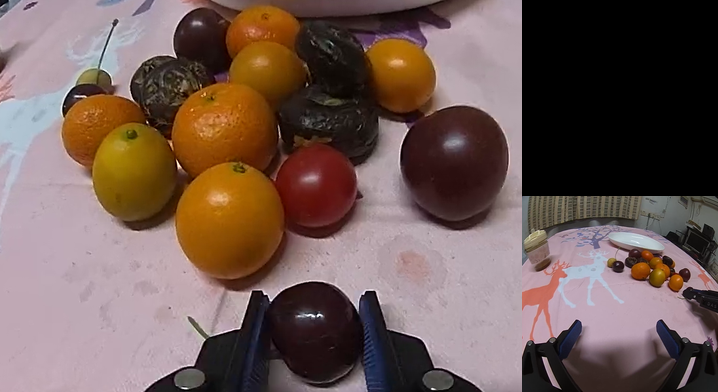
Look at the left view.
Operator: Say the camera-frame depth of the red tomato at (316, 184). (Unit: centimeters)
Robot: Roughly 13.8 cm.
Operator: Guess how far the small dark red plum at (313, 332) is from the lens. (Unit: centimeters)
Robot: 10.5 cm from the camera.
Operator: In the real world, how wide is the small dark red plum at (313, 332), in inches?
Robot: My estimate is 1.0 in.
